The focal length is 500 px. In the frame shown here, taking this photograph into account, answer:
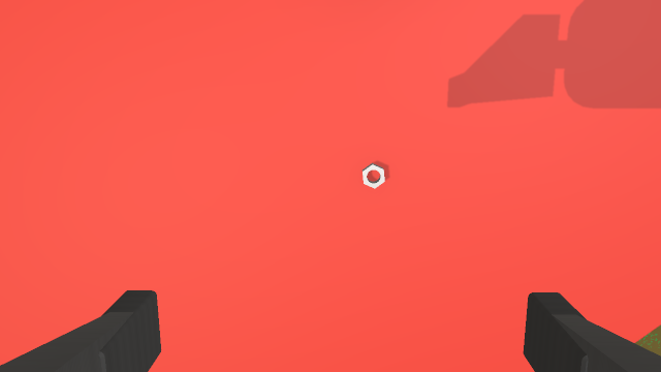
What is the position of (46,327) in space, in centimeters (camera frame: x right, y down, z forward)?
(-19.0, 9.4, 33.8)

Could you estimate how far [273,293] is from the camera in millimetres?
327

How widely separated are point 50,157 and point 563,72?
0.315 meters

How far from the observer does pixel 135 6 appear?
0.971 ft

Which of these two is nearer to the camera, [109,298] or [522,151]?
[522,151]

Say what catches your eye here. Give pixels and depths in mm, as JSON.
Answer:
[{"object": "nut", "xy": [378, 181], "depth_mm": 304}]

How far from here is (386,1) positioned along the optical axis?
0.952 ft

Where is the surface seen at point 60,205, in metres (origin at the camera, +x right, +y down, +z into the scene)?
(-0.172, 0.012, 0.321)

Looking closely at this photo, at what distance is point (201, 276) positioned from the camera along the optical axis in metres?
0.327

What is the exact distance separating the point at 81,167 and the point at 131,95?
57 mm

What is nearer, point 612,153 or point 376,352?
point 612,153

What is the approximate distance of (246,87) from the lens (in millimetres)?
303

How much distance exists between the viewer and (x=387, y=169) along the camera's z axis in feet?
1.013

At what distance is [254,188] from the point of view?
12.37 inches

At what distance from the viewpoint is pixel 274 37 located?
296 mm

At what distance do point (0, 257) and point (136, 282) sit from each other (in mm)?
91

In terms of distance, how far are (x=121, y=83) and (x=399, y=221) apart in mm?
189

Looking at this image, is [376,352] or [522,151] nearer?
[522,151]
